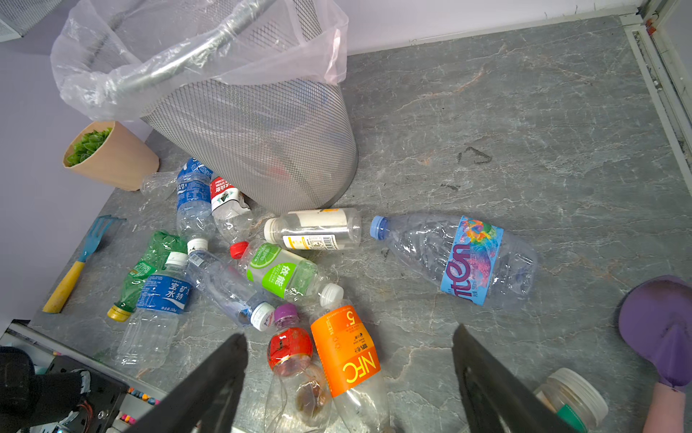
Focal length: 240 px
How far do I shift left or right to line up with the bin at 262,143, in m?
left by 0.095 meters

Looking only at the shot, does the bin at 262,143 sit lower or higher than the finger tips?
higher

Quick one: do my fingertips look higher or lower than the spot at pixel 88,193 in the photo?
lower

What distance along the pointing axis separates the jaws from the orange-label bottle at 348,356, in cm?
~11.0 centimeters

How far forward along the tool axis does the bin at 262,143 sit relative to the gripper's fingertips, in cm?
~21.4 centimeters

